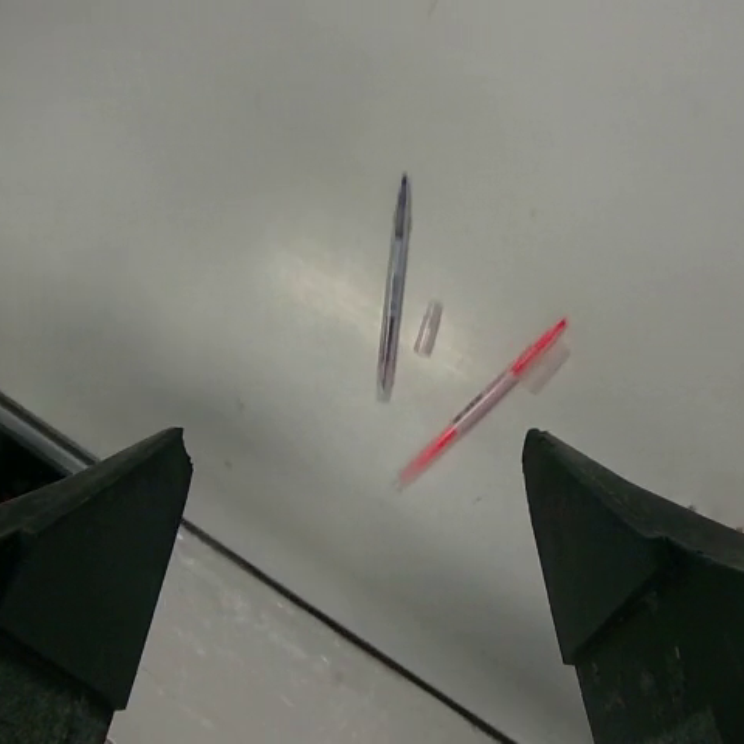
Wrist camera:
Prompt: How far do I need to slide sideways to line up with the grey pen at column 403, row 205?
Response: Right by 2.1 cm.

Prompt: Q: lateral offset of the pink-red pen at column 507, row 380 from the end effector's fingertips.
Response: Right by 8.3 cm.

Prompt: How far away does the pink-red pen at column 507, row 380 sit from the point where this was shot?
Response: 36.8 cm.

